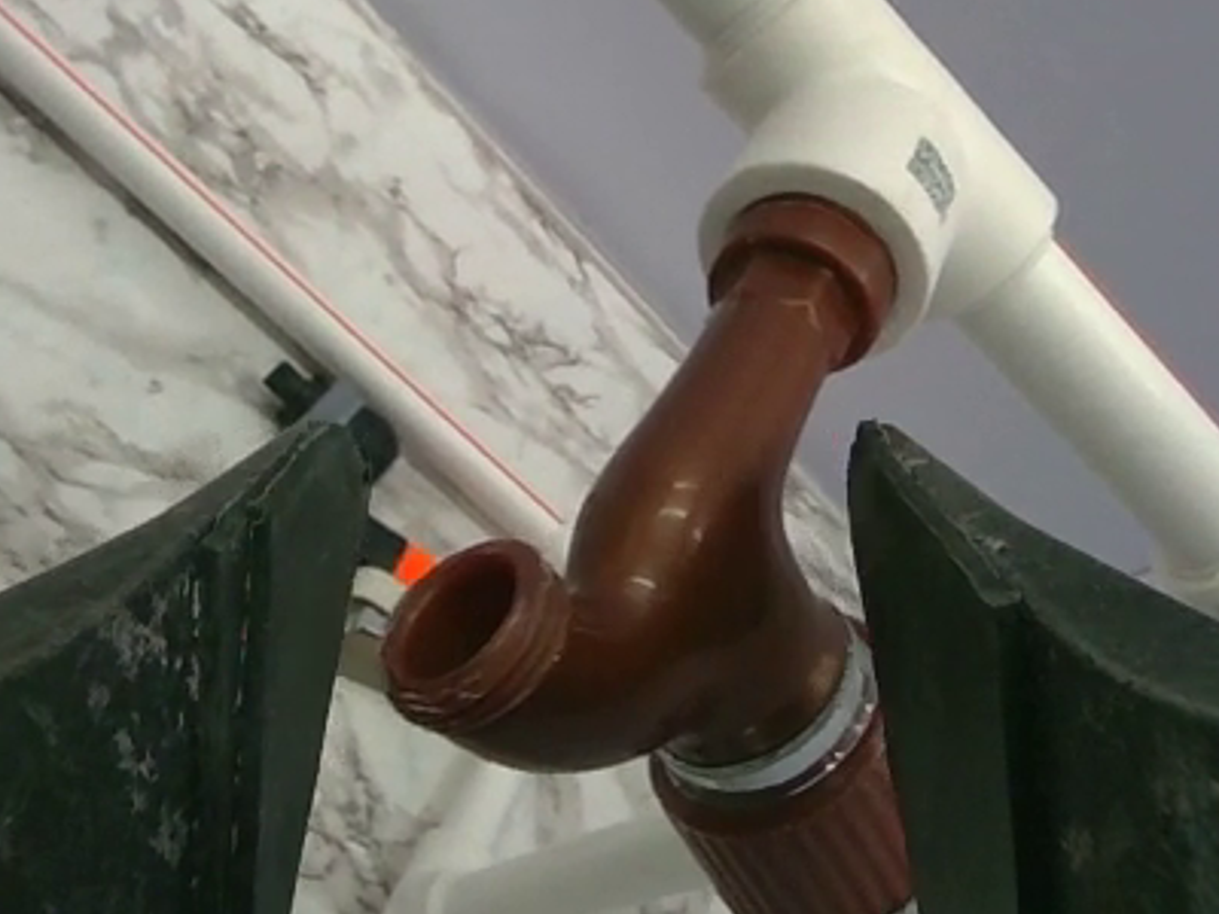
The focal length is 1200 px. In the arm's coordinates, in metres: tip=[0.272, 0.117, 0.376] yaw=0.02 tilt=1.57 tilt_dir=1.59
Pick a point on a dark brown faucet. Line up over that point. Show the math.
Dark brown faucet: pixel (681, 650)
Going straight down, the gripper lands at: (599, 451)
Error right in the picture ≈ 0.007 m
Error up in the picture ≈ -0.026 m
Picture right, in the arm's axes = (cos(yaw), sin(yaw)) = (cos(0.02), sin(0.02)) = (1.000, 0.020)
Picture up, in the arm's axes = (-sin(yaw), cos(yaw)) = (-0.020, 1.000)
Move = error right × picture right + error up × picture up = 0.007 × (1.000, 0.020) + (-0.026) × (-0.020, 1.000) = (0.008, -0.026) m
Goal = tip + move = (0.272, 0.117) + (0.008, -0.026) = (0.280, 0.091) m
Length of the move = √(0.008² + (-0.026)²) = 0.027 m
Lined up already (within 0.02 m)? 0.027 ≥ 0.02, so no
